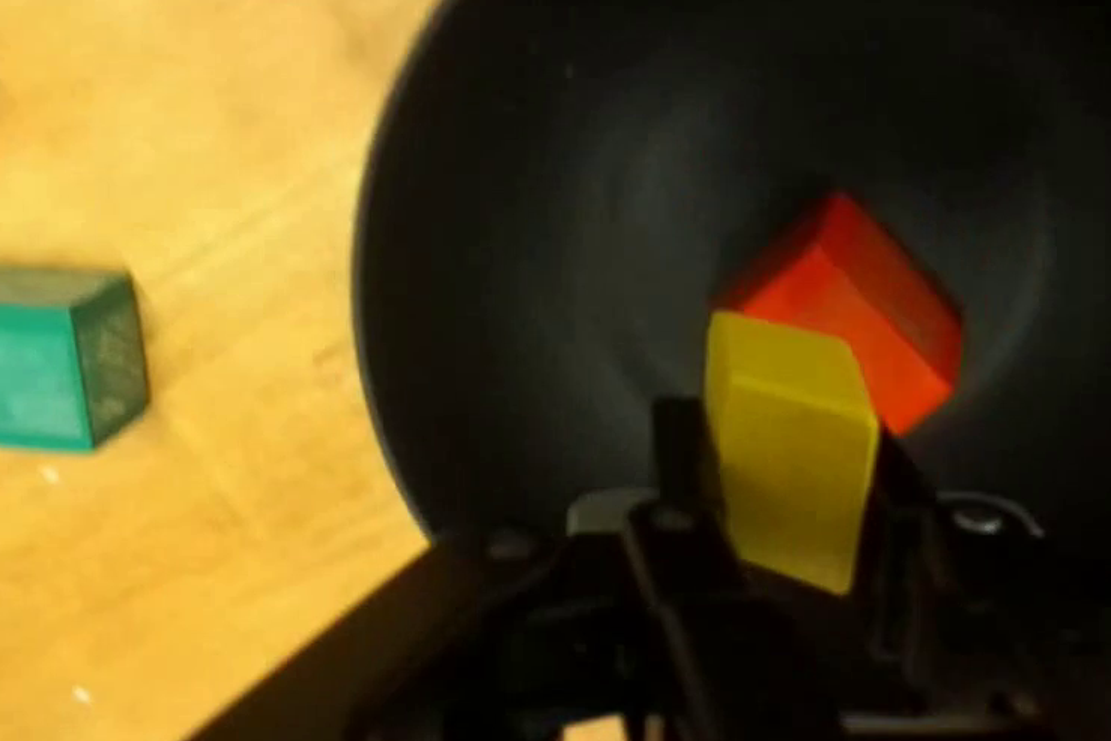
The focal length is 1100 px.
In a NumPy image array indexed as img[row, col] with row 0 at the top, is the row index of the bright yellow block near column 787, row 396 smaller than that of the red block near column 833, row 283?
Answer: No.
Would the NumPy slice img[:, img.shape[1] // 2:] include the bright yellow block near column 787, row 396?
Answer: Yes.
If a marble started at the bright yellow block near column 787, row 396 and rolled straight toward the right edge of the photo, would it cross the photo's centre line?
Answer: No.
